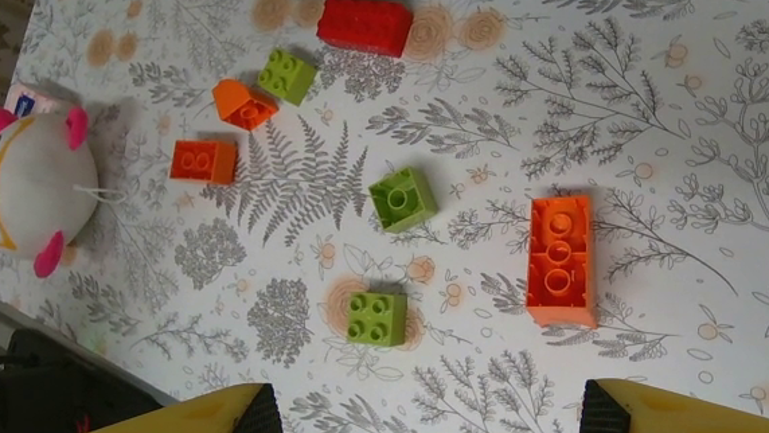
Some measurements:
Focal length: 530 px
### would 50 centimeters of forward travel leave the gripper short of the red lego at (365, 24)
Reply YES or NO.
NO.

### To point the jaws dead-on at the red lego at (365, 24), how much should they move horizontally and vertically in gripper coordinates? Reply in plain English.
Move the gripper 4.0 centimeters left and 3.2 centimeters up.

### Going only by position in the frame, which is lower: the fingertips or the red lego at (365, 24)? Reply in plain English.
The fingertips are lower in the frame.

